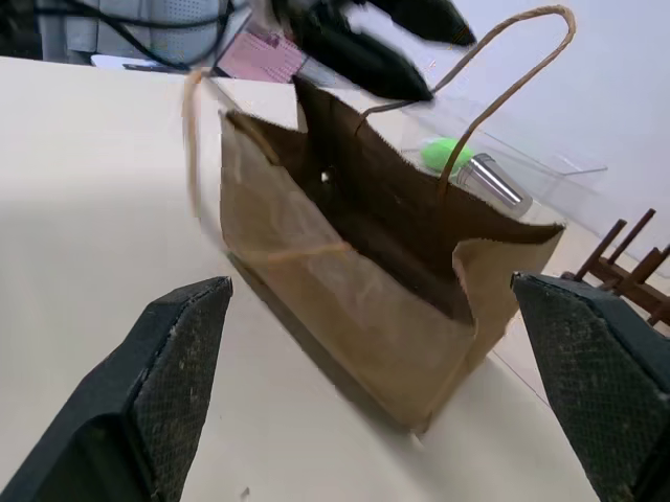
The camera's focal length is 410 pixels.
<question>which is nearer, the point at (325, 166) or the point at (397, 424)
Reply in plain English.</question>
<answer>Measured from the camera, the closer of the point at (325, 166) and the point at (397, 424) is the point at (397, 424).</answer>
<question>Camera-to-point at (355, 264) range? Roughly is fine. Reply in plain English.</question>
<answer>Seen from the camera, the point at (355, 264) lies at a depth of 22 centimeters.</answer>
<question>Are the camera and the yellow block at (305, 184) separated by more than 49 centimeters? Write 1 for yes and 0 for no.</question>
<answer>I can't tell, because I don't see any yellow block.</answer>
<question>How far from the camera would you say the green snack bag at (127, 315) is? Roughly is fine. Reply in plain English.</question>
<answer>I can't find the green snack bag in this picture.</answer>
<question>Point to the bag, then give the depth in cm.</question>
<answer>(356, 282), 22 centimeters</answer>
